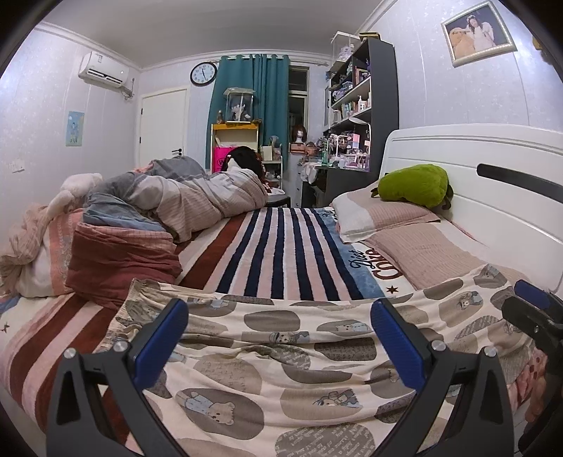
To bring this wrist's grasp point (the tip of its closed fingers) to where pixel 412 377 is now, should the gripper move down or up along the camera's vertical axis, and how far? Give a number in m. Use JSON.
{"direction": "down", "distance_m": 0.020}

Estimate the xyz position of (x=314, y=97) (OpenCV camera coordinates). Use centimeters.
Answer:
(51.0, -201.4, 263.7)

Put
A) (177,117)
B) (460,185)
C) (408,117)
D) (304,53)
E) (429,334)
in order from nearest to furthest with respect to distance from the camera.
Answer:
(429,334)
(460,185)
(408,117)
(304,53)
(177,117)

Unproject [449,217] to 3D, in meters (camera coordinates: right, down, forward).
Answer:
(0.775, -0.089, 0.757)

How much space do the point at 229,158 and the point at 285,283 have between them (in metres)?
1.71

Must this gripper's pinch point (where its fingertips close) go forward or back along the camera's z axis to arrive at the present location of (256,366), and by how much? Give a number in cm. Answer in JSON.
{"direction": "forward", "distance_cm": 15.2}

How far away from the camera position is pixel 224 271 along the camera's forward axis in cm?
60.8

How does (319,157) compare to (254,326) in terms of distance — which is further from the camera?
(319,157)

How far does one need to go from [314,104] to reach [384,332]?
10.745 feet

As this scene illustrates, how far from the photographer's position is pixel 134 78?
211.4 cm

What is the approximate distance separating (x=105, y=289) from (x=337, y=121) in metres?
2.54

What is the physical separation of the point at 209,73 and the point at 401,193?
10.285 feet

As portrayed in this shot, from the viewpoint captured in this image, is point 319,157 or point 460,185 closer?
point 460,185

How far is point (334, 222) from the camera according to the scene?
3.637 ft

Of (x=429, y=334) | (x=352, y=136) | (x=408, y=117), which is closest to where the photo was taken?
(x=429, y=334)

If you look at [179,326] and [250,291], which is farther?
[250,291]

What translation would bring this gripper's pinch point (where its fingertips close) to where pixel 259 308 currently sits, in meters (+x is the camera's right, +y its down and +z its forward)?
(-0.041, 0.118, 0.306)

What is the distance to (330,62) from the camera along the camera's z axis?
2364 millimetres

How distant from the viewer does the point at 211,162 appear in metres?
2.71

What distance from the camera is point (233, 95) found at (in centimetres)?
237.3

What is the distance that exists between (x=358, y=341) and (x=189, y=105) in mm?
3425

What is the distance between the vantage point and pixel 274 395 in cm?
24.1

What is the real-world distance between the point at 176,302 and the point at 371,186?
1399 millimetres

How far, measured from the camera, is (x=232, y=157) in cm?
194.7

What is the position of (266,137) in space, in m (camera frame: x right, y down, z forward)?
(-0.177, -1.348, 2.710)

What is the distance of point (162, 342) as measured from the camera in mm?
74

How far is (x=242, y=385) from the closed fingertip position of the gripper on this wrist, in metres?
0.22
